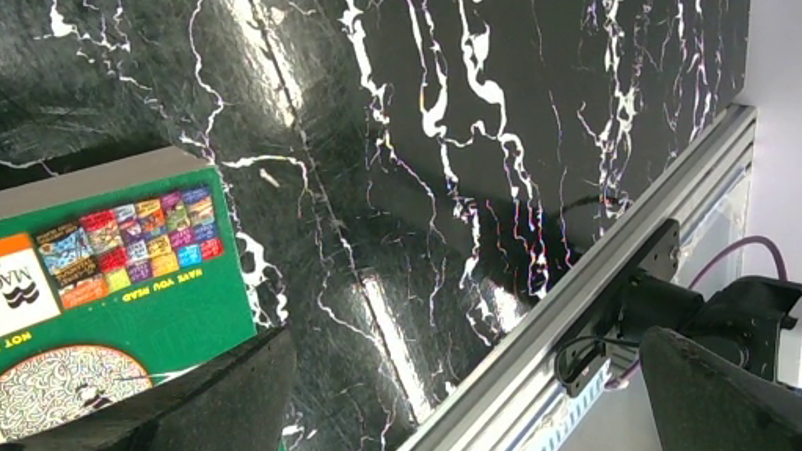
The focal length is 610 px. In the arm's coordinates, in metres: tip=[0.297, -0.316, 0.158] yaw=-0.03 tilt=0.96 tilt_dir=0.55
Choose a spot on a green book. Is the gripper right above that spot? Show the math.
Green book: pixel (110, 286)
Going straight down, the gripper lands at: (226, 230)
Offset right in the image ≈ -0.040 m
Offset up in the image ≈ -0.009 m
Image right, in the arm's axes = (cos(yaw), sin(yaw)) = (cos(-0.03), sin(-0.03)) = (1.000, -0.030)
Image up, in the arm's axes = (-sin(yaw), cos(yaw)) = (0.030, 1.000)
Move = offset right × image right + offset up × image up = -0.040 × (1.000, -0.030) + (-0.009) × (0.030, 1.000) = (-0.040, -0.008) m
Goal = tip + move = (0.297, -0.316) + (-0.040, -0.008) = (0.257, -0.324) m
Distance to move = √((-0.040)² + (-0.008)²) = 0.041 m
Lined up (within 0.02 m)? 0.041 ≥ 0.02, so no
